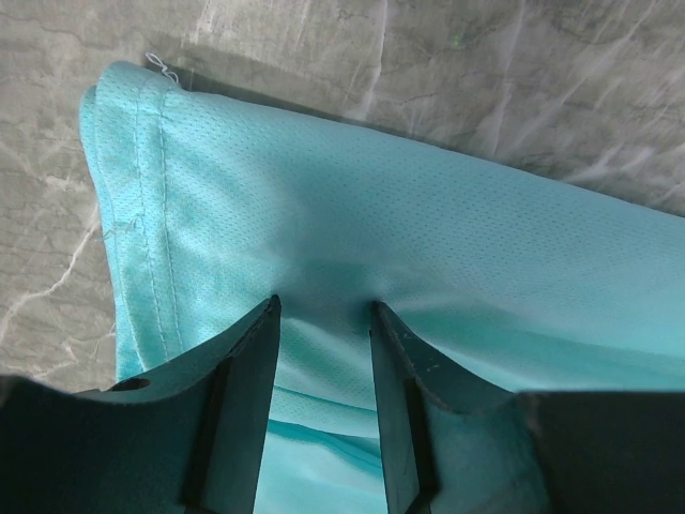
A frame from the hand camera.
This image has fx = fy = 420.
Fingertips to the teal fabric at pixel <428, 213>: how far (centimeters)? Roughly is fine.
=> 5 cm.
